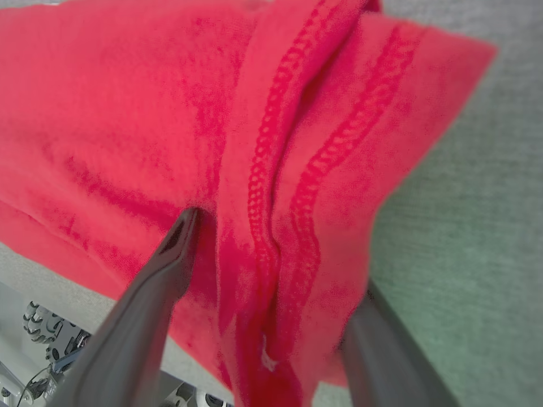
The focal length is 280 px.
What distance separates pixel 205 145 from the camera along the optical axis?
9.4 cm

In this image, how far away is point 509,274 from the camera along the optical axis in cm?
7.6

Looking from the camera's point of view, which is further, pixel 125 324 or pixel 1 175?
pixel 1 175

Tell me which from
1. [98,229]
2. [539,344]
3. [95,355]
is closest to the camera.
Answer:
[95,355]

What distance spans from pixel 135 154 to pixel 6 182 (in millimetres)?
117

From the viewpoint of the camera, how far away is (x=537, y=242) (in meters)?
0.07

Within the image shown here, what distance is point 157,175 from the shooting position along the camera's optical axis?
108 millimetres

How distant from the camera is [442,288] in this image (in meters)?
0.08

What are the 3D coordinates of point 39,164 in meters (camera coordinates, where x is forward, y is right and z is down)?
(0.137, -0.125, -0.021)

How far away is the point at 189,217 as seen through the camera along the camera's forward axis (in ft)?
0.31

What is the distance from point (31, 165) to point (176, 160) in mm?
104

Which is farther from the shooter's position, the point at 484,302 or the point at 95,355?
the point at 484,302

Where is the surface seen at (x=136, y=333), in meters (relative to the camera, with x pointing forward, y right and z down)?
(0.062, -0.031, 0.030)

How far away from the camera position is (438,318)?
0.08m

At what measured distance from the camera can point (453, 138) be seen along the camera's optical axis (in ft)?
0.25

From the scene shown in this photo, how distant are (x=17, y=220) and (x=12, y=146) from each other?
5.2 cm

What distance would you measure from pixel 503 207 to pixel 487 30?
0.04 m

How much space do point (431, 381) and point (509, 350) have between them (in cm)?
4.1

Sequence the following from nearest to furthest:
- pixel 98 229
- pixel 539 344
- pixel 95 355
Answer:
1. pixel 95 355
2. pixel 539 344
3. pixel 98 229

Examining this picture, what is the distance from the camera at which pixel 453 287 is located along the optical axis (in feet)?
0.27

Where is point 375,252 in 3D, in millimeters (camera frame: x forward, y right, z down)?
(88, 31, 15)

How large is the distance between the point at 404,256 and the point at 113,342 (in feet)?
0.26

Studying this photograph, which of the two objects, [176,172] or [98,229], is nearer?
[176,172]
